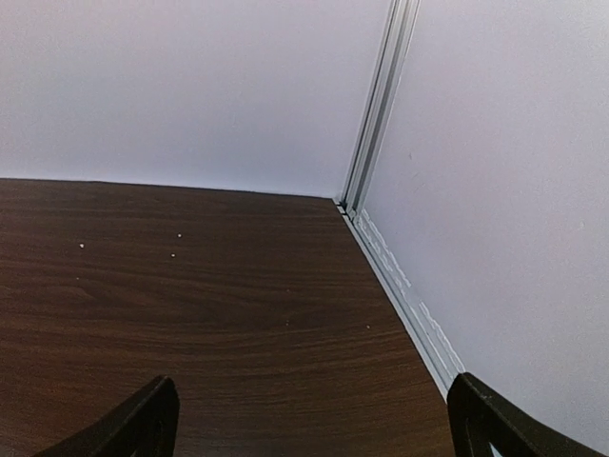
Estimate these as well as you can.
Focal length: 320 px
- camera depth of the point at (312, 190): 52.0 cm
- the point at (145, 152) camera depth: 42.6 cm
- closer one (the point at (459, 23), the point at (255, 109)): the point at (459, 23)
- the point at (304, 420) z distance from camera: 19.4 cm
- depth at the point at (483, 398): 7.2 cm
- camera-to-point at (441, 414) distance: 21.0 cm
